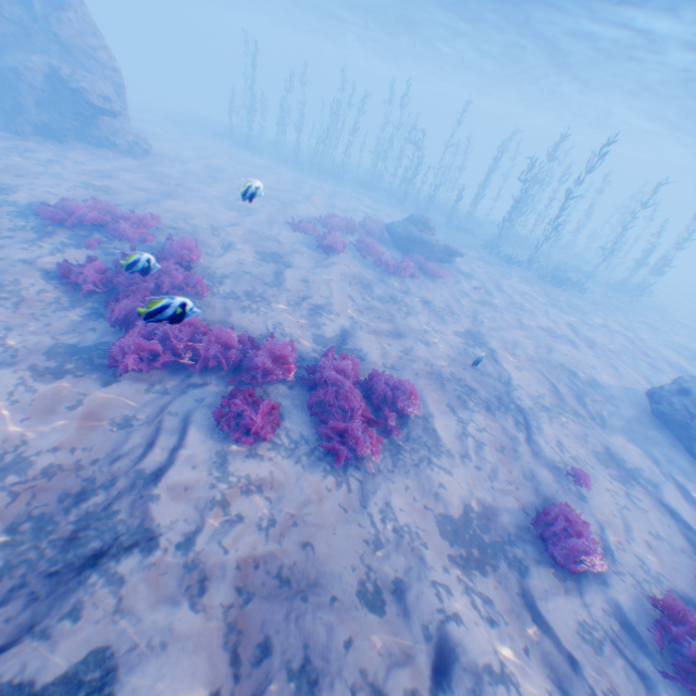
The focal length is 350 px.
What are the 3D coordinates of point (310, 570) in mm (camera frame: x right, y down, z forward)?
(-479, 2838, 4441)

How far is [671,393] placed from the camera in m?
10.9

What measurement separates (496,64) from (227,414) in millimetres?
42112

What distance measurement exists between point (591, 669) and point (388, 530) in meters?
2.88

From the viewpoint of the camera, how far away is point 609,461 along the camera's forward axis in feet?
27.7

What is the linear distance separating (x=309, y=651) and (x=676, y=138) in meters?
54.5

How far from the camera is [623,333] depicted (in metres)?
17.8

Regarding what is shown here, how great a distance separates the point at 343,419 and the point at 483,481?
2991 mm

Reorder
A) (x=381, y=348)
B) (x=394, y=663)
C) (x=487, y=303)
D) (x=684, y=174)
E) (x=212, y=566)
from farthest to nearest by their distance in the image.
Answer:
(x=684, y=174) > (x=487, y=303) > (x=381, y=348) > (x=212, y=566) > (x=394, y=663)

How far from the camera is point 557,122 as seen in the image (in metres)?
50.9

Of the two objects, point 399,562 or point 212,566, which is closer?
point 212,566

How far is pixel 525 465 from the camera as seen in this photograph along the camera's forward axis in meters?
7.47

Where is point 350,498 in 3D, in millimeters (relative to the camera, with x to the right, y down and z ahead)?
(44, 2429, 5613)

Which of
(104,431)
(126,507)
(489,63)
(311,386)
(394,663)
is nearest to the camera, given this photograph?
(394,663)

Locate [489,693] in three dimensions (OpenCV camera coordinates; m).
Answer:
(1.51, 3.67, 3.70)

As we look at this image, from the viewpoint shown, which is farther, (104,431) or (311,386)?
(311,386)

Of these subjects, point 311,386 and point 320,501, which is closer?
point 320,501

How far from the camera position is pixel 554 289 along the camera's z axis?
21078mm

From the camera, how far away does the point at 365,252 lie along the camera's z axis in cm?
1602

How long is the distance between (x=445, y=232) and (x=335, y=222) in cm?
1193

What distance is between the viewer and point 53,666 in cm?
307

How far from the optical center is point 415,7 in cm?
2561

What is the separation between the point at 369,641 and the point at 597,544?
16.2 ft
